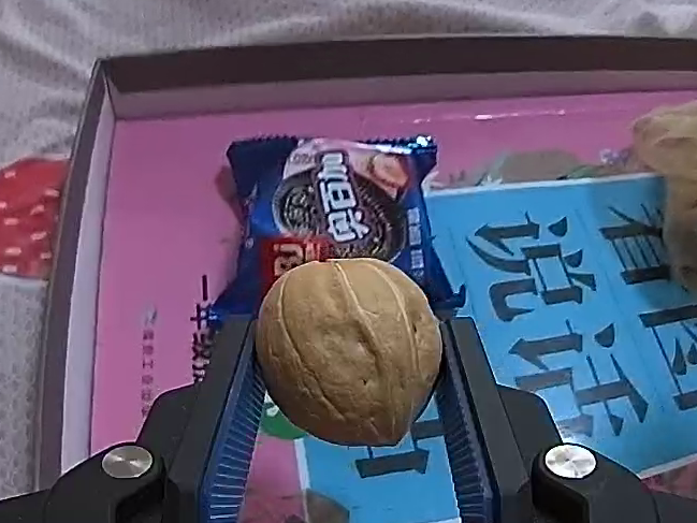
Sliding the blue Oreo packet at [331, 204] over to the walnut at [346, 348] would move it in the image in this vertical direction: down.
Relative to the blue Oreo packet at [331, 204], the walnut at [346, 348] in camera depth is closer.
